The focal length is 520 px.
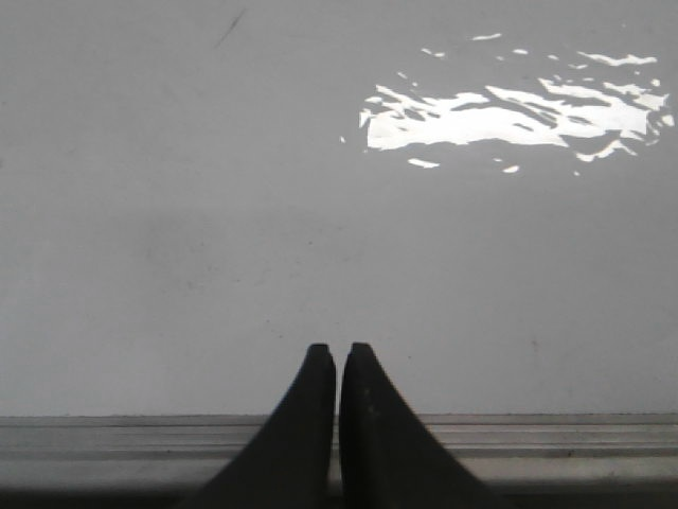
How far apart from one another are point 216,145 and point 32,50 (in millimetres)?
72

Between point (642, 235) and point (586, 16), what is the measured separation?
0.077m

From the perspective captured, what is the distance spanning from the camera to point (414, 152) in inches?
6.67

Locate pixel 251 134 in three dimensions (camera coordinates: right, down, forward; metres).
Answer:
(-0.029, -0.032, 0.171)

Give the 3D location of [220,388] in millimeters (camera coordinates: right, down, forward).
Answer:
(-35, 46, 154)

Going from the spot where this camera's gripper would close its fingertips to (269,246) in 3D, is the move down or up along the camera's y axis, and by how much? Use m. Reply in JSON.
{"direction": "up", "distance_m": 0.029}

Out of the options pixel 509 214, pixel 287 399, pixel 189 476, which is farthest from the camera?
pixel 509 214

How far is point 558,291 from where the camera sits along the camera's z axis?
159mm

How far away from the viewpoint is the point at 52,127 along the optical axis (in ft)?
0.566

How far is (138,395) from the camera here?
15.4cm

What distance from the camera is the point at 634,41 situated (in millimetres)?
177

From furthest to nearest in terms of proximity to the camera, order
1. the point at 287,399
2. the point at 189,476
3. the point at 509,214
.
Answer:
1. the point at 509,214
2. the point at 189,476
3. the point at 287,399

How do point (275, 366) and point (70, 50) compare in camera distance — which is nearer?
point (275, 366)

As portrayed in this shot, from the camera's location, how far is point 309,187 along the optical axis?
0.167 meters

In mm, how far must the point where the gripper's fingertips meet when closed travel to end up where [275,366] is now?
44

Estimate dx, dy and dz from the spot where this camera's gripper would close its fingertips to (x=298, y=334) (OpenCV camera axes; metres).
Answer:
(-0.012, -0.003, 0.041)

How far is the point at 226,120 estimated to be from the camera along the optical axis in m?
0.172

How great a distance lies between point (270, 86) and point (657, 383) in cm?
14.9

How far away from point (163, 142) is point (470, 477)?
0.140 m

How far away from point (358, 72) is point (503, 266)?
7.9cm

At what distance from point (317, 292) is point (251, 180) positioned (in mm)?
42

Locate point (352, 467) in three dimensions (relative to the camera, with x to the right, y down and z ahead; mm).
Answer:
(2, 39, 88)

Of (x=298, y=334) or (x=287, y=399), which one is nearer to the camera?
(x=287, y=399)

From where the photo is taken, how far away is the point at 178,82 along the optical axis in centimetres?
17.5

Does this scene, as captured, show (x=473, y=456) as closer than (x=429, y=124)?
Yes

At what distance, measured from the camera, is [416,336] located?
0.514 feet

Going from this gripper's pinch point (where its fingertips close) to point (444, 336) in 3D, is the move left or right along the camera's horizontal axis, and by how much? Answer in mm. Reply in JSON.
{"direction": "right", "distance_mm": 32}
